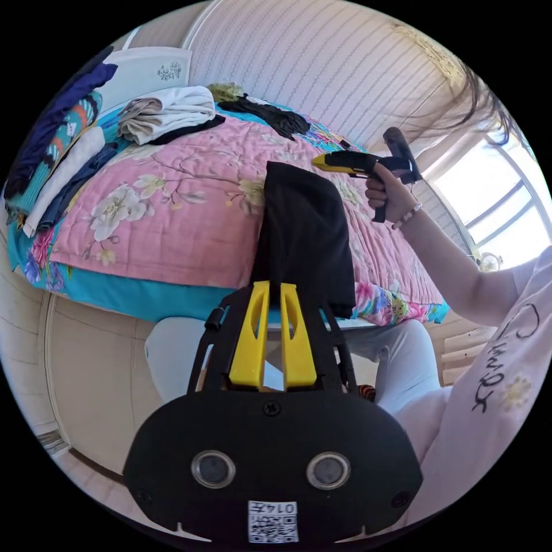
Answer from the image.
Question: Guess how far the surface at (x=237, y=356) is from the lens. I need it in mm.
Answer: about 69 mm

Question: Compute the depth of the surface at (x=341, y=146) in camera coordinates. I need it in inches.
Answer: about 40.8 in

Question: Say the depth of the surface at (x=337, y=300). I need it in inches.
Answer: about 12.4 in

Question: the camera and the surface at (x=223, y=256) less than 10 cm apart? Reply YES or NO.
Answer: NO

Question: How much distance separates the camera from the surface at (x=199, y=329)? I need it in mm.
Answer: about 243 mm

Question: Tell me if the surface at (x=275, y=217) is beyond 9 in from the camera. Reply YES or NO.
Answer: YES

